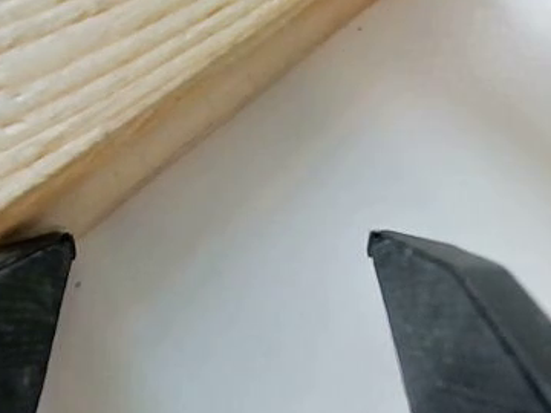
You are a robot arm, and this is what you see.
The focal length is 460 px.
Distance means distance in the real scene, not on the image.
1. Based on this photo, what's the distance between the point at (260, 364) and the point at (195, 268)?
26 millimetres
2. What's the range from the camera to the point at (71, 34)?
91 millimetres
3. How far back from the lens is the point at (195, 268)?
107 millimetres
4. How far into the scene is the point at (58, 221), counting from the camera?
91 millimetres
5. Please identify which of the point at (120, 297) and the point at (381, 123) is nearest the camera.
the point at (120, 297)
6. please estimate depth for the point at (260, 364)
102 millimetres
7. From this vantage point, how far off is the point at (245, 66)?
113 millimetres
